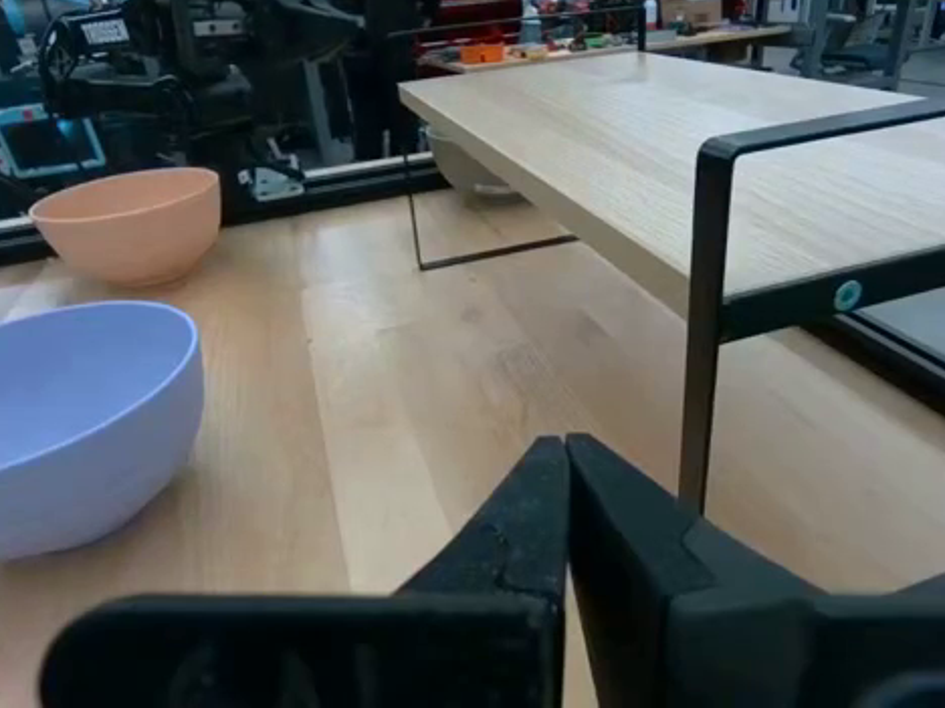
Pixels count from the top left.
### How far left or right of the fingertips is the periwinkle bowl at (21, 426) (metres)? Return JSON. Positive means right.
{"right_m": -0.256}

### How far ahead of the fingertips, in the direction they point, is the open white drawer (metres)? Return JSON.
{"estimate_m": null}

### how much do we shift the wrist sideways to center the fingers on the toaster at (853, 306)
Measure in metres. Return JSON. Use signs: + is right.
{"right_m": null}

